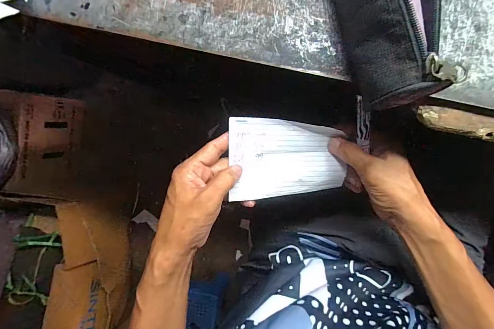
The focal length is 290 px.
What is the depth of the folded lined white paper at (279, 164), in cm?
33.9
